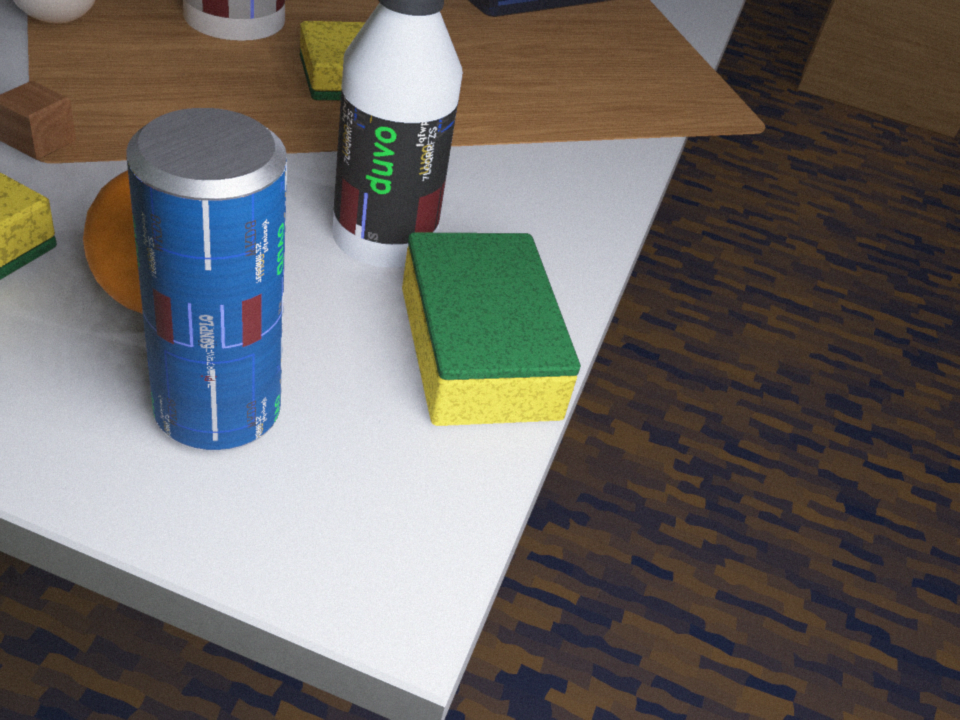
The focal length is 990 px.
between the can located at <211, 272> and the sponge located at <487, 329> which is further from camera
the sponge
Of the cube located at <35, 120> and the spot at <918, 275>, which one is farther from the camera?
the spot at <918, 275>
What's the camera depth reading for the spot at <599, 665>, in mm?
approximately 1124 mm
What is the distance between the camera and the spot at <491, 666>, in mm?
approximately 1103 mm
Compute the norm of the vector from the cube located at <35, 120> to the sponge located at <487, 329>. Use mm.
approximately 272 mm
